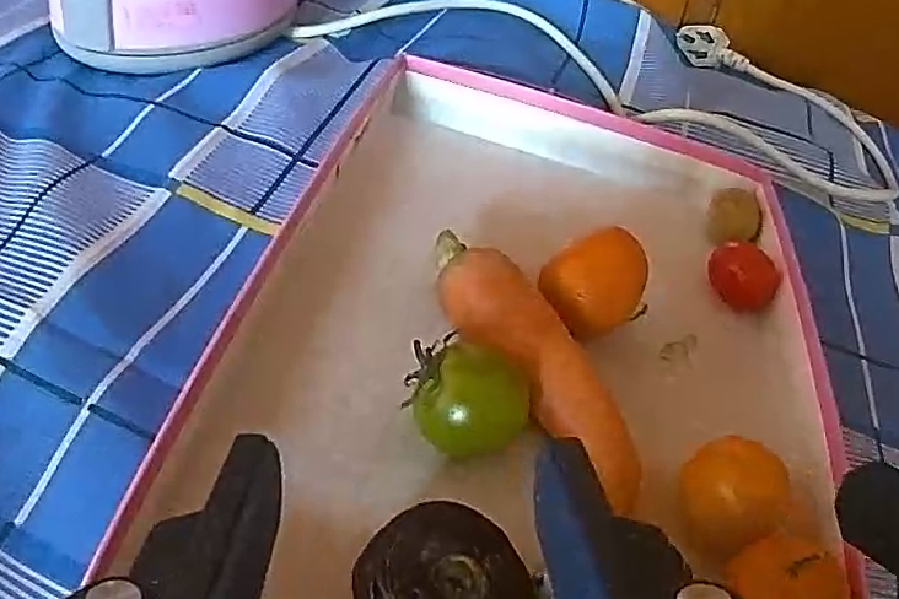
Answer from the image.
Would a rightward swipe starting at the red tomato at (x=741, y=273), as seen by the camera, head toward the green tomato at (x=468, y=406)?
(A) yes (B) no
B

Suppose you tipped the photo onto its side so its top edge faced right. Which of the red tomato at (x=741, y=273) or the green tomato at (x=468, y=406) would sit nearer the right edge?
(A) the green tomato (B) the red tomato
B

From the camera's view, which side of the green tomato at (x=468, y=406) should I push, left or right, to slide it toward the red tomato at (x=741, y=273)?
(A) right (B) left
B

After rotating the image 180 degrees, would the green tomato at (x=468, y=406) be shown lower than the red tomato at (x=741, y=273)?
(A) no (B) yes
A

